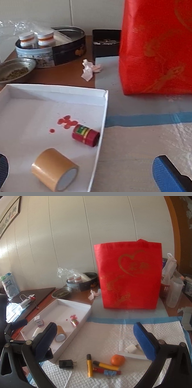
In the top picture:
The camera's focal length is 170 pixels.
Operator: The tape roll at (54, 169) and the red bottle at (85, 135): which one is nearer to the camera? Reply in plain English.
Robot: In the depth comparison of the tape roll at (54, 169) and the red bottle at (85, 135), the closer one is the tape roll.
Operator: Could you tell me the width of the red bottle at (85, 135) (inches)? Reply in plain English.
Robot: The width across the red bottle at (85, 135) works out to 1.1 inches.
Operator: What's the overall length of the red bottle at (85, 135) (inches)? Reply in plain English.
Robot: Lengthwise, the red bottle at (85, 135) comes in at around 1.8 inches.
